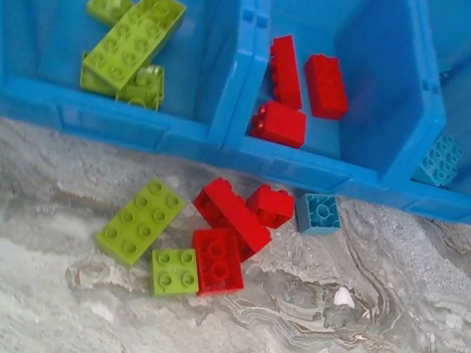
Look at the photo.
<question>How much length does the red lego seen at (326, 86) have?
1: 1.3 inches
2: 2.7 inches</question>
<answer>2</answer>
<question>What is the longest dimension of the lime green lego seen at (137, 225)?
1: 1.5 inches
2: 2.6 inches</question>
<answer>2</answer>
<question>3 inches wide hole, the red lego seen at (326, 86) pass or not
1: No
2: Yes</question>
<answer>2</answer>
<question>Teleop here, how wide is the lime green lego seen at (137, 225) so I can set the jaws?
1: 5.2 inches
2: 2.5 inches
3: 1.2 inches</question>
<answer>3</answer>
